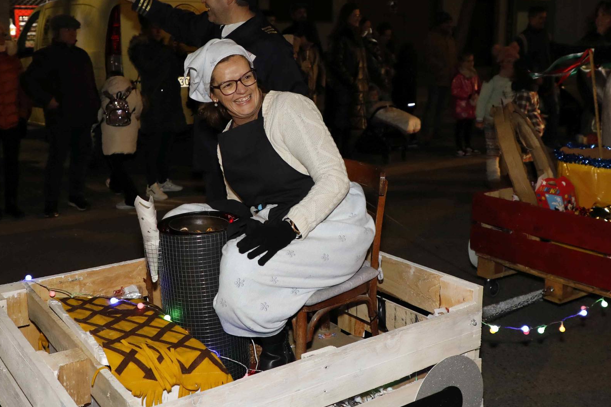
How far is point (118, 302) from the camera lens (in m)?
3.26

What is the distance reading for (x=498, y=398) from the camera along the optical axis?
3.71 meters

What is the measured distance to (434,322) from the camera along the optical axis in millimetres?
2850

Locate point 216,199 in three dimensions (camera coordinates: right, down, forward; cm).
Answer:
(-45, -2, 358)

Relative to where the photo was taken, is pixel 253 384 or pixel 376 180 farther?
pixel 376 180

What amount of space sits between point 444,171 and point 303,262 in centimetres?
696

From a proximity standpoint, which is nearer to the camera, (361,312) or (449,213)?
(361,312)

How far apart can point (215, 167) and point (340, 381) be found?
169cm

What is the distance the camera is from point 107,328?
2.87m

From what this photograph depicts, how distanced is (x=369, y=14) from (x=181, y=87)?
18.4m

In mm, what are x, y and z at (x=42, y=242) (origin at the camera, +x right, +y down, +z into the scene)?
(-2328, 343, 6268)

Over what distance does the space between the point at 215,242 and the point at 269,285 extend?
0.36 m

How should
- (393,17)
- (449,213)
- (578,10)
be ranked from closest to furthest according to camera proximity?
(449,213), (393,17), (578,10)

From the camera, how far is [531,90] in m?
7.42

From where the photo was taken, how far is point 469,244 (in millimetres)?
5398

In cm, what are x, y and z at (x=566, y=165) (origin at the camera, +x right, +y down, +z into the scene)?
(166, -24, 458)

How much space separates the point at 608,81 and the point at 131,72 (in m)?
6.22

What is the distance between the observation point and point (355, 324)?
12.9 ft

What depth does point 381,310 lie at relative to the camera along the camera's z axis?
3.83 m

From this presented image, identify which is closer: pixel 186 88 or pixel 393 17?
pixel 186 88

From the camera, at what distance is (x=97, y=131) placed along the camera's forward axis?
7778 millimetres

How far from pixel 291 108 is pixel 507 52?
669 centimetres

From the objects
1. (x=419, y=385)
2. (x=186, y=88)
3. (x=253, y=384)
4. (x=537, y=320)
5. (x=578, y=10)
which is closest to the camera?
(x=253, y=384)
